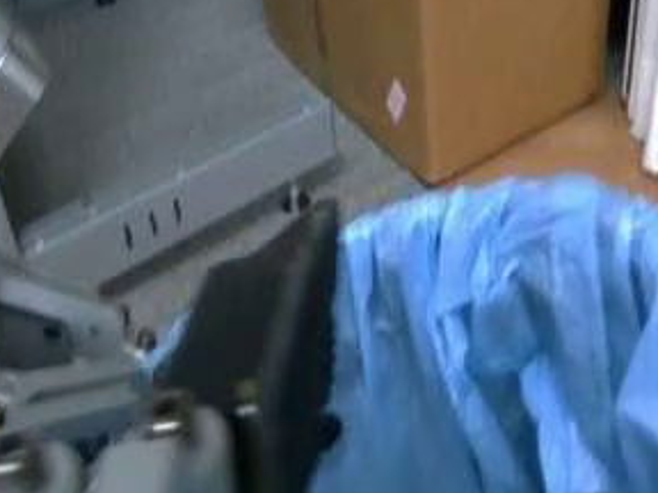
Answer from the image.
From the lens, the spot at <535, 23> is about 97 cm away.
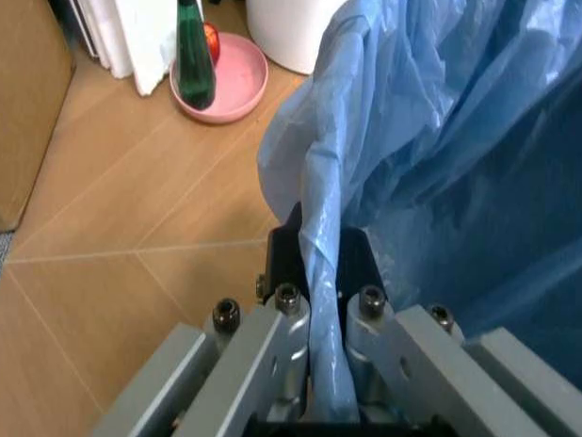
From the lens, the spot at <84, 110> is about 62 cm away.
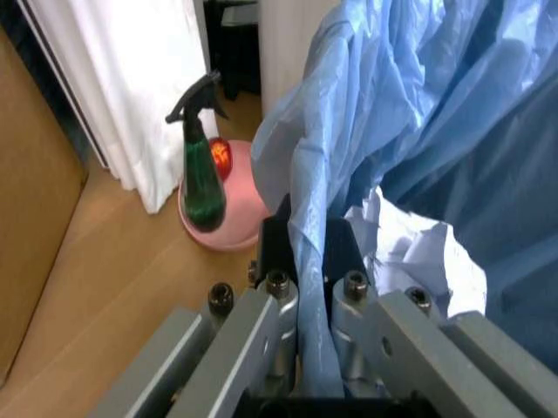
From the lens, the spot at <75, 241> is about 54 cm away.
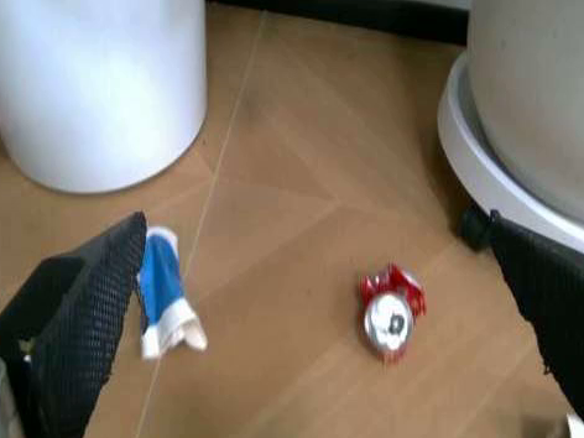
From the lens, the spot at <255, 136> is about 70 cm away.
